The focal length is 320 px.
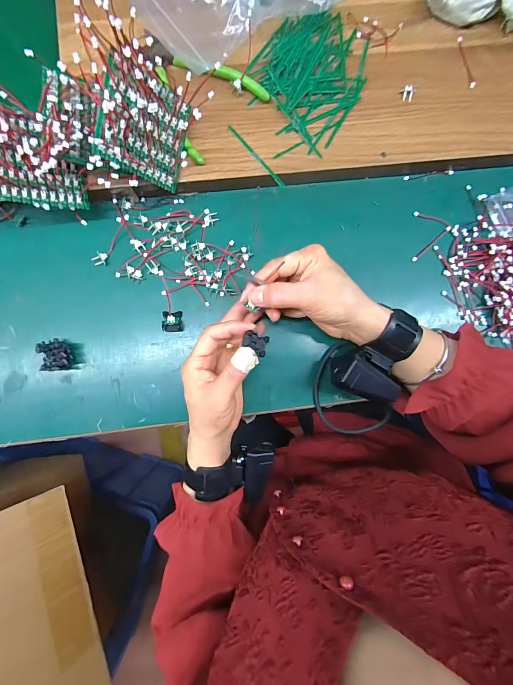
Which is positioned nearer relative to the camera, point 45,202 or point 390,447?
point 45,202

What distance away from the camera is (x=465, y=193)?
0.376 metres

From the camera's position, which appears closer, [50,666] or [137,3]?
[137,3]

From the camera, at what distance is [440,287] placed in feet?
1.223

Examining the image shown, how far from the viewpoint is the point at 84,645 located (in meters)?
0.427

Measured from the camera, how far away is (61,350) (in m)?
0.337

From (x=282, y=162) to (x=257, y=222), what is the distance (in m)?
0.066

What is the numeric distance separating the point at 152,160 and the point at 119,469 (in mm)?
849

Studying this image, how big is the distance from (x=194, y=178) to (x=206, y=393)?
22.7 cm

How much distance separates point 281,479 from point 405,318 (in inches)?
12.04

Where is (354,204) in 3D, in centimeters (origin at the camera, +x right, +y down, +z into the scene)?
(11.3, -15.8, 36.9)

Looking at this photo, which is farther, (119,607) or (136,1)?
(119,607)

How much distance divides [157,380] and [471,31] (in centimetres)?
52.4

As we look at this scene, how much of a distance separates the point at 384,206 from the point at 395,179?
3.5 cm

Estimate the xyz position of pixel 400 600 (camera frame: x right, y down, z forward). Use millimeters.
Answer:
(90, 162, 201)

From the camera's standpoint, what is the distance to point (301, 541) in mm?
273

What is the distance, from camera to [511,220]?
1.213 ft

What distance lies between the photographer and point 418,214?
14.50 inches

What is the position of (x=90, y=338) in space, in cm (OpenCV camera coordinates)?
(-18.6, -0.4, 36.0)

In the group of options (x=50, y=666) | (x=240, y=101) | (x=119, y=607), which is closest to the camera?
(x=240, y=101)

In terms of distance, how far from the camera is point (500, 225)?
37.0 centimetres

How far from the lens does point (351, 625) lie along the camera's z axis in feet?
0.667

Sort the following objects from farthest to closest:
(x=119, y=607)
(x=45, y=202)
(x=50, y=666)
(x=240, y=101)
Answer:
(x=119, y=607)
(x=50, y=666)
(x=240, y=101)
(x=45, y=202)
